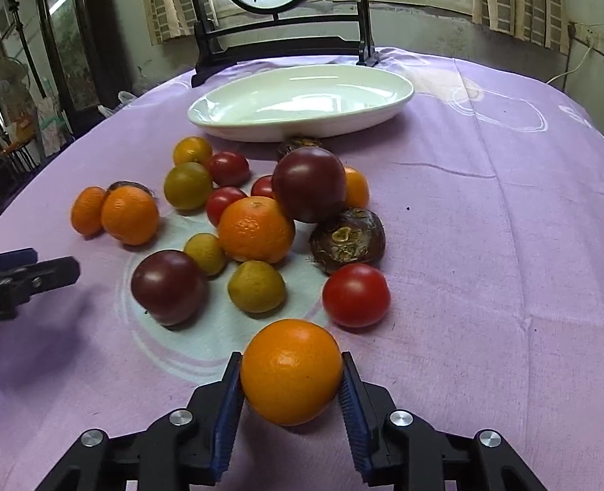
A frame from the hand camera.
distance from camera to the point at 207,476 (inches) ... 2.2
Euclidean the point at 53,393–the point at 229,185 (inches) ... 7.8
the point at 312,73–the point at 174,362 distance (inches) ... 16.4
farther from lens, the point at 174,362 or the point at 312,73 ... point at 312,73
true distance the point at 207,476 to the point at 443,69 (inches) ... 23.3
depth reading for the point at 229,185 (inches) ... 9.3
deeper of the point at 53,393 and the point at 443,69 ... point at 443,69
